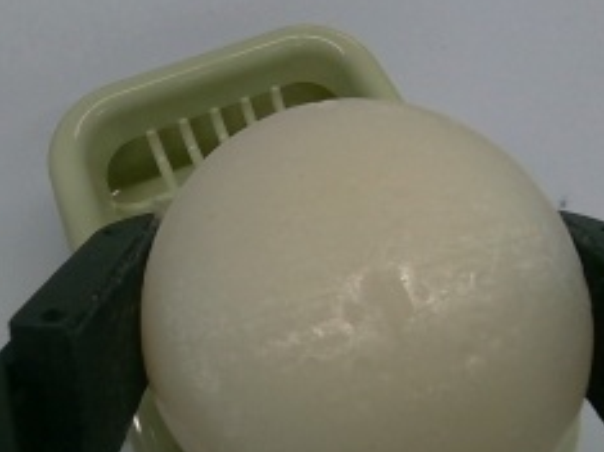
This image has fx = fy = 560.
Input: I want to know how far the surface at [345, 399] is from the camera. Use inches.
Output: 2.6 in
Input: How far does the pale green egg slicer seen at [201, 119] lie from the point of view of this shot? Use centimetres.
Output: 14.8 cm
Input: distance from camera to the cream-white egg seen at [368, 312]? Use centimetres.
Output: 6.8 cm
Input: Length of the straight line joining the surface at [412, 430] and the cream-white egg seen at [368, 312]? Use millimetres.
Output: 15 mm
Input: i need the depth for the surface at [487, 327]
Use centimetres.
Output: 6.9 cm
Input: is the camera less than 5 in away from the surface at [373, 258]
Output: yes
